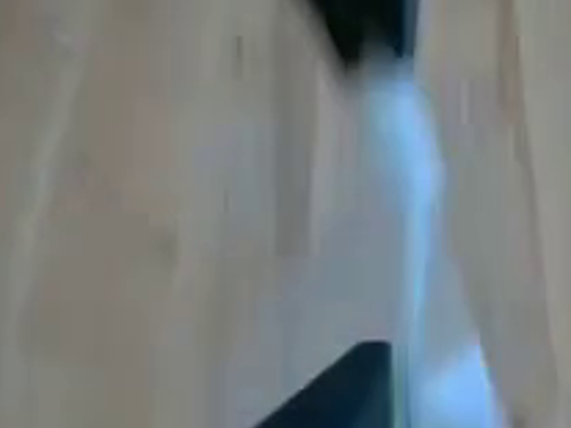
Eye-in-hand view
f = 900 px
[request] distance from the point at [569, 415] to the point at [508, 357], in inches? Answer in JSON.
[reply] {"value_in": 1.1}
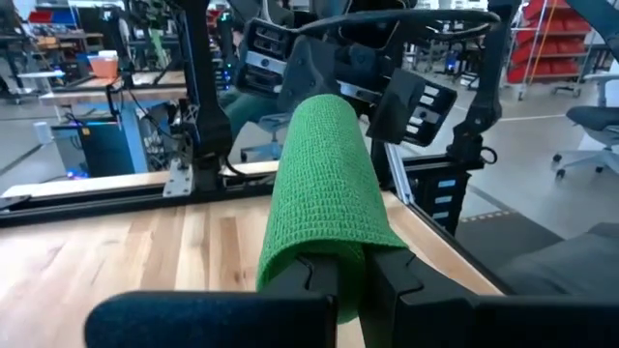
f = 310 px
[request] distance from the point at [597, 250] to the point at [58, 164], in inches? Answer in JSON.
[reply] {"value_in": 132.1}
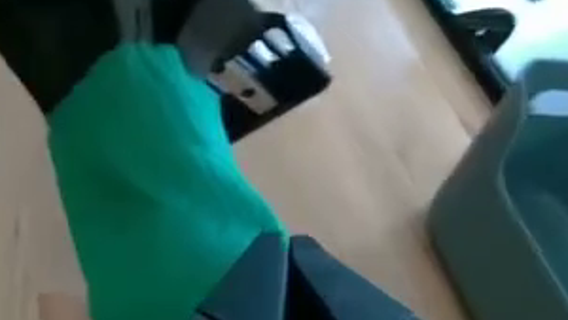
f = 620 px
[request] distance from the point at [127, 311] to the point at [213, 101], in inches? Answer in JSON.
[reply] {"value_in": 2.2}
